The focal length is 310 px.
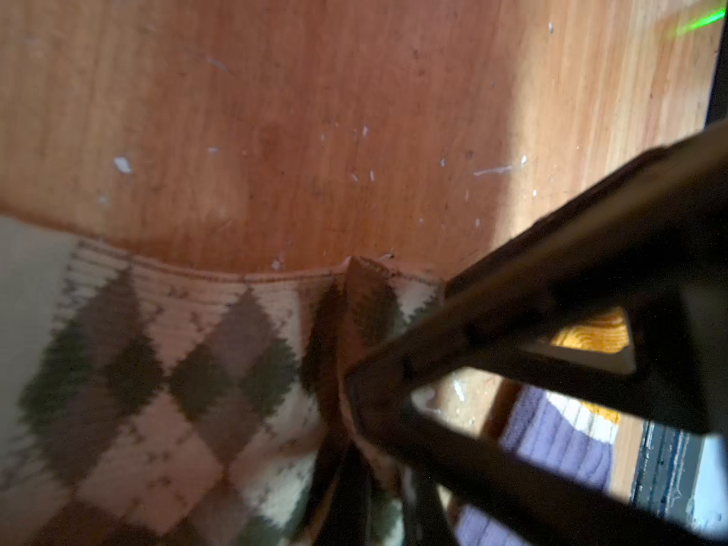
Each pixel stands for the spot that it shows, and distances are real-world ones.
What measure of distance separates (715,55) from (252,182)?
0.990ft

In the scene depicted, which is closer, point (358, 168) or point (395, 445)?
point (395, 445)

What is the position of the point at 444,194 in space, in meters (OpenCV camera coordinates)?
(0.029, -0.027, 0.109)

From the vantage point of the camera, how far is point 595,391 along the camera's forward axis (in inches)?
2.99

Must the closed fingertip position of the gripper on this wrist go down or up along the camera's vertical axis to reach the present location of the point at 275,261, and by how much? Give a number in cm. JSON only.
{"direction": "up", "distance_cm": 5.1}

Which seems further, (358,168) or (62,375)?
(358,168)

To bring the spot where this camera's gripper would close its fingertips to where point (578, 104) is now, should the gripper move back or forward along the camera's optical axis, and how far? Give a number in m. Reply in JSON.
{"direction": "forward", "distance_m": 0.038}

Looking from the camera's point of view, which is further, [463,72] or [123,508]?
[463,72]

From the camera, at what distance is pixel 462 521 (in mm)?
124

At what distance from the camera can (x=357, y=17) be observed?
0.287 ft

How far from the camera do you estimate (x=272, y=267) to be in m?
0.088

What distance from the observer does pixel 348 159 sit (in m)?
0.092

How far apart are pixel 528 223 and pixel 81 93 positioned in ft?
0.478

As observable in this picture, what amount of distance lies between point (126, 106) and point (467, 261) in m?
0.109

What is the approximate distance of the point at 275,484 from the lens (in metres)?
0.091

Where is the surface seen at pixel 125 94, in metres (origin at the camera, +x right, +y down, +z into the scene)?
(-0.053, -0.037, 0.070)

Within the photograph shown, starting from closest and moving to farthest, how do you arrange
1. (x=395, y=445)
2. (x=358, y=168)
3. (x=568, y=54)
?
1. (x=395, y=445)
2. (x=358, y=168)
3. (x=568, y=54)

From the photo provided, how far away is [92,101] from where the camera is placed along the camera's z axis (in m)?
0.068

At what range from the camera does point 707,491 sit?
27.6 cm

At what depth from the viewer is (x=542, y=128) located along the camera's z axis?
125 mm

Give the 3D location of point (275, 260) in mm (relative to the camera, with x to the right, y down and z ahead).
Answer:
(-25, -3, 88)

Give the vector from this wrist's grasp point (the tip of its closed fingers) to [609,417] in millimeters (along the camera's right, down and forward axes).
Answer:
(127, 24, 63)

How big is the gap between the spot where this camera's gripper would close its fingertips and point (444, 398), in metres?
0.038

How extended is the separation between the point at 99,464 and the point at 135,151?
67 millimetres

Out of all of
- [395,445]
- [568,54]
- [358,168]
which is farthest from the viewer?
[568,54]

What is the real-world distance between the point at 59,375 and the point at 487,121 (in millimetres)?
141
